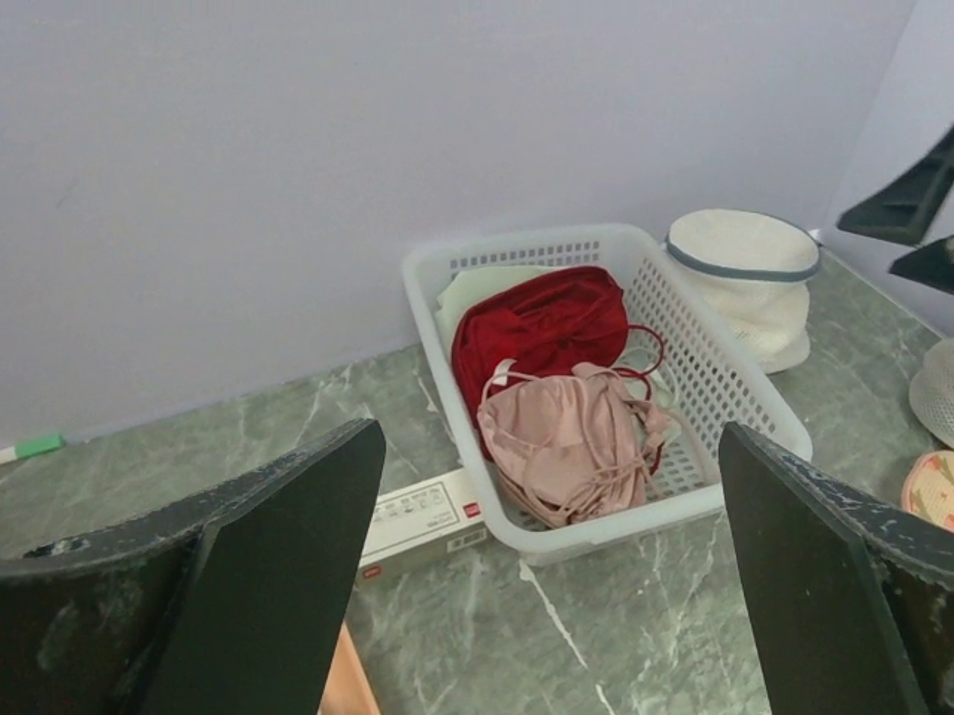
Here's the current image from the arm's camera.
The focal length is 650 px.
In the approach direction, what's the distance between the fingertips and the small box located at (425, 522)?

13.4 cm

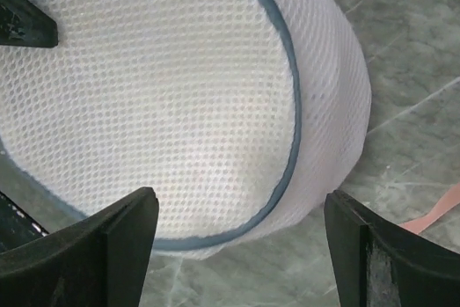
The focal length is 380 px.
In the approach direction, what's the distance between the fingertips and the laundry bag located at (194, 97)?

5.0 cm

